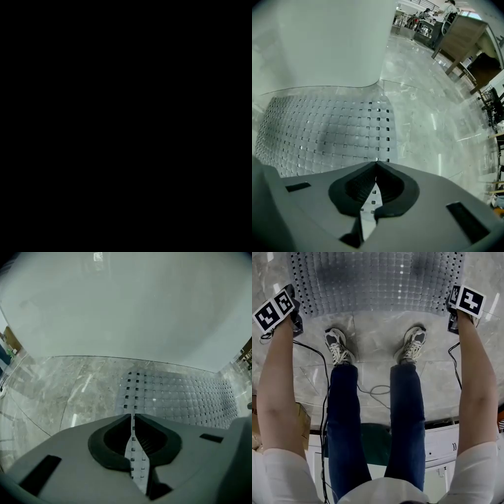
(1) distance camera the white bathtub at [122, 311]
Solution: 15.1 centimetres
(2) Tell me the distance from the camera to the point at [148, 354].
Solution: 25.8 centimetres
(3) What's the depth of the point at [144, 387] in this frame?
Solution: 23.2 centimetres
